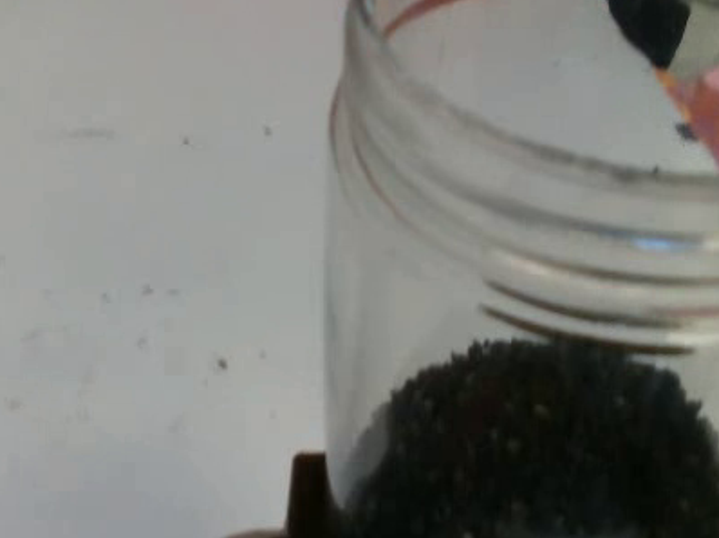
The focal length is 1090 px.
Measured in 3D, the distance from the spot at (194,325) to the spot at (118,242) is 6 centimeters.
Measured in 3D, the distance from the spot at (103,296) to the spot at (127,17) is 23 centimeters.
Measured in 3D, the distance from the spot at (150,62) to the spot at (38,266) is 17 centimeters.
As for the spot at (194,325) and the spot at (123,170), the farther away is the spot at (123,170).
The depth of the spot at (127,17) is 64 centimeters.
